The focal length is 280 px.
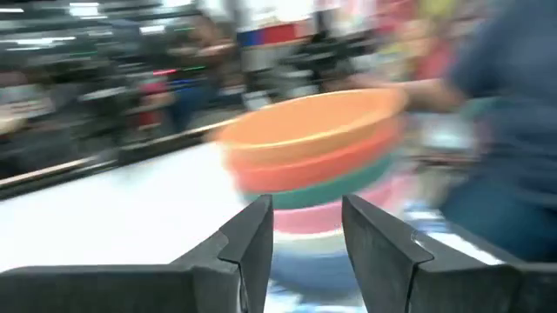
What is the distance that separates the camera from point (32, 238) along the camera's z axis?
1.534 ft

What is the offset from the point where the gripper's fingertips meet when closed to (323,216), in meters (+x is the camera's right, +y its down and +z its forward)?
(0.021, 0.024, 0.098)

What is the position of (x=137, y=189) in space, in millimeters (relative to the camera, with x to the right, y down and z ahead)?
(-309, 67, 605)

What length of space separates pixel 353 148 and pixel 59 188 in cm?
73.6

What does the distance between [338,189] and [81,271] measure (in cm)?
18.1

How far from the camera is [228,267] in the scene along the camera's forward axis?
57 mm

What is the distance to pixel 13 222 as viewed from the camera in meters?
0.526

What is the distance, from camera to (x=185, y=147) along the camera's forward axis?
815 mm

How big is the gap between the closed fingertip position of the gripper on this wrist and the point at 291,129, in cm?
20.9

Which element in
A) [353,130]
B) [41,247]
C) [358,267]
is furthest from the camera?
[41,247]

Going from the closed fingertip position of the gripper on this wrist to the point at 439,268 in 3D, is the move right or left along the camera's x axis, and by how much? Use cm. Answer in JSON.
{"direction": "right", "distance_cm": 2.1}

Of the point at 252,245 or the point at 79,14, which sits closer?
the point at 252,245

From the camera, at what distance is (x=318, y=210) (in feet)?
0.680

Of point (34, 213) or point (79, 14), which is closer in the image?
point (34, 213)

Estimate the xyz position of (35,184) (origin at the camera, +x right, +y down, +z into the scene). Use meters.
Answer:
(-0.579, 0.061, 0.656)

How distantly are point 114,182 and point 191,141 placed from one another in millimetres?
231

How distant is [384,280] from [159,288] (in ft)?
0.186

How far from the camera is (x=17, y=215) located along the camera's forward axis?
551 millimetres

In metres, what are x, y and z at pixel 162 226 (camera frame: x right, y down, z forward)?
(-0.196, 0.112, 0.464)

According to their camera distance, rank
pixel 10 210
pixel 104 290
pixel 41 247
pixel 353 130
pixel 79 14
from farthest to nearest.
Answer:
1. pixel 79 14
2. pixel 10 210
3. pixel 41 247
4. pixel 353 130
5. pixel 104 290

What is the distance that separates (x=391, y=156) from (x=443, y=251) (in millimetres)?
160

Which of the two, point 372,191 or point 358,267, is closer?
point 358,267

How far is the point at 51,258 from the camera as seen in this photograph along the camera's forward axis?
410mm

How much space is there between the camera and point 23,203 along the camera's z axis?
23.57 inches

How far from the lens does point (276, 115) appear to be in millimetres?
320

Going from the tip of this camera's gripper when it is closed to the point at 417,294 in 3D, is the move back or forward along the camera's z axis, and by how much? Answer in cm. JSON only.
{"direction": "back", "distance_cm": 5.3}

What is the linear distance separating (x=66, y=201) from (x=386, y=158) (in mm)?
656
